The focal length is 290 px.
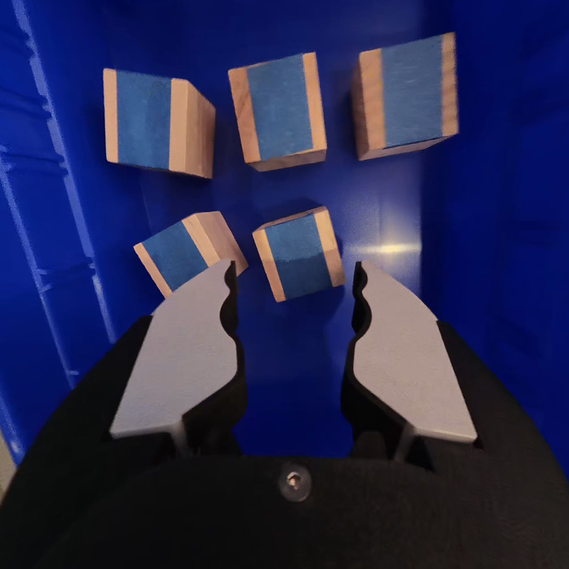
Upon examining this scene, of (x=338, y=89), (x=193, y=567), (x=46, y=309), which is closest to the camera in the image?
(x=193, y=567)

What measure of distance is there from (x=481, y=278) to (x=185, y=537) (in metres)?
0.155

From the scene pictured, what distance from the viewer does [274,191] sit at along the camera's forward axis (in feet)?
0.577

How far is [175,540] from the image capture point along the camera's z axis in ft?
0.145

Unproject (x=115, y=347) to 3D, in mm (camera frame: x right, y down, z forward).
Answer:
(-46, 17, 82)

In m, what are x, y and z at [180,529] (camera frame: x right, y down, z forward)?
(-0.015, 0.037, 0.045)

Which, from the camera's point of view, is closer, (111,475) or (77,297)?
(111,475)

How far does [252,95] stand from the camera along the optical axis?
128 mm

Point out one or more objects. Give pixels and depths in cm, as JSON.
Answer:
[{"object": "blue bin", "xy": [513, 196], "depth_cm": 11.5}]

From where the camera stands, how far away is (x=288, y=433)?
0.205m

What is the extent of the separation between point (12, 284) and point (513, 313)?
8.00 inches

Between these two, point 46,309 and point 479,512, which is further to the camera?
point 46,309

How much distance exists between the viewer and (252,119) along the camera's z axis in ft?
0.430

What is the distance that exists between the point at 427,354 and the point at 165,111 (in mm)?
146

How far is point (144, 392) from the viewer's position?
0.230 feet

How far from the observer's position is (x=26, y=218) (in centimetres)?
11.9

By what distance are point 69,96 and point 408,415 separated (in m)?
0.187

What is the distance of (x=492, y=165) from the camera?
12.5cm
